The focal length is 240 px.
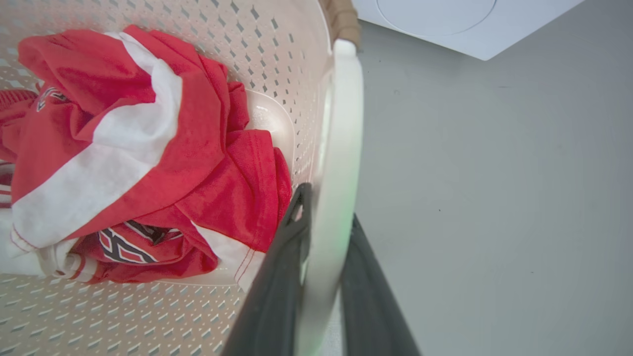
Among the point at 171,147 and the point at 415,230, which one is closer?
the point at 171,147

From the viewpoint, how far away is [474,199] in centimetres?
25.7

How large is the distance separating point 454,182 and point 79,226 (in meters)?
0.341

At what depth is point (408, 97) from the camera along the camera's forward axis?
0.266m

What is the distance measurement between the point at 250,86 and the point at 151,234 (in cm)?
16.0

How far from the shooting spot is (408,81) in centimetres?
26.7

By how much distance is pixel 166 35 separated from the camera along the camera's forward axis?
0.193 m

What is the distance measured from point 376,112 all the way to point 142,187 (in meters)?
0.224

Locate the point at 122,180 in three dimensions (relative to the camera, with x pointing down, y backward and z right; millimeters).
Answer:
(3, -181, -144)

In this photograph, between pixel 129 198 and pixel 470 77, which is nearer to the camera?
pixel 129 198

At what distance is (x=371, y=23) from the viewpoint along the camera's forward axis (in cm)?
26.5

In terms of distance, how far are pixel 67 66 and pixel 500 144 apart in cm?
39.8

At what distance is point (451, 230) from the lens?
0.255 meters

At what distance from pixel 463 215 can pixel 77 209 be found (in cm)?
34.4

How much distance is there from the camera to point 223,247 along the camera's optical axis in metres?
0.202

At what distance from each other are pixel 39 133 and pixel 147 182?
0.272 ft

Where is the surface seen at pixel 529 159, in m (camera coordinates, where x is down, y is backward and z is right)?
(-0.018, -0.257, 0.234)

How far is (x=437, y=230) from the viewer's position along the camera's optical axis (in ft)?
0.840

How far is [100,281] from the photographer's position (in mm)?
208

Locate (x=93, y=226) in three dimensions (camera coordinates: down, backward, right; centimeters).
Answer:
(3.8, -18.3, -16.9)
